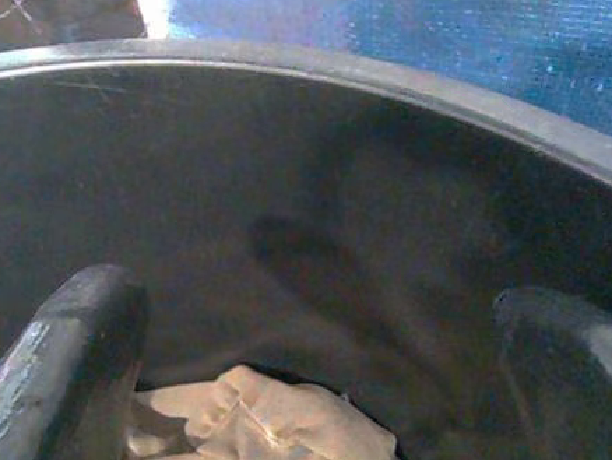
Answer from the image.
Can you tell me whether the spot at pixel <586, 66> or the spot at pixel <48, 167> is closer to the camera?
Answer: the spot at pixel <48, 167>
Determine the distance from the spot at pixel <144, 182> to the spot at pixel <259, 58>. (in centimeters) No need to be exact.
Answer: ~6 cm
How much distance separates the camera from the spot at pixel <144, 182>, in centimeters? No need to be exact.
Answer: ~17 cm
